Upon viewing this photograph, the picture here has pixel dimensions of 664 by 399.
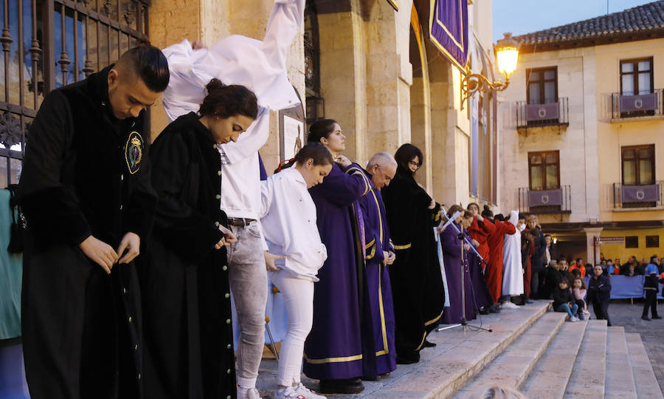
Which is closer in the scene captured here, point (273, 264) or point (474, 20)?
point (273, 264)

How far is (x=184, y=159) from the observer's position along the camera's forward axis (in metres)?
3.36

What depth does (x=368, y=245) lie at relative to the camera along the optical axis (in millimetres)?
5488

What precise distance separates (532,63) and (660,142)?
282 inches

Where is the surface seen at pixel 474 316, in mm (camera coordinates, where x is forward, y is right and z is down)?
(10516, 2122, 1738)

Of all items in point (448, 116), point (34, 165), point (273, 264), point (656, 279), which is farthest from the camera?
point (656, 279)

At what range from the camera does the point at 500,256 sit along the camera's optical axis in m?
13.3

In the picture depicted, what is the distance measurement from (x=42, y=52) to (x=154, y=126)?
146cm

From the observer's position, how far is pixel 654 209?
33000mm

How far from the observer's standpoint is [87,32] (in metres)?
6.00

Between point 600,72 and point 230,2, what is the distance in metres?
30.6

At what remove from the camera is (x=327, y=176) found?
5.13 m

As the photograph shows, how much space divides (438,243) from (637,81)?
2833 centimetres

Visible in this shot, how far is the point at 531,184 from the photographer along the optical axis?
3484 cm

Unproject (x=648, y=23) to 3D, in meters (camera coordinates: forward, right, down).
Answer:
(34.03, 15.21, -8.47)

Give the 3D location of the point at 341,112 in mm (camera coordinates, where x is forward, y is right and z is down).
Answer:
(12125, 171, -1486)

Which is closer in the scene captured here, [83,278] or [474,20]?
[83,278]

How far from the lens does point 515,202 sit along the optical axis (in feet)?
114

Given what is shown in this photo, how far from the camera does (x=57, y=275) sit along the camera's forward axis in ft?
8.71

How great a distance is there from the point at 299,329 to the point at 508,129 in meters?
32.1

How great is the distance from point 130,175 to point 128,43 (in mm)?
4012

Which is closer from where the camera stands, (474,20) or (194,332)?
(194,332)

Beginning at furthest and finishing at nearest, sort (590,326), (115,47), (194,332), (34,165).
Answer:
(590,326)
(115,47)
(194,332)
(34,165)
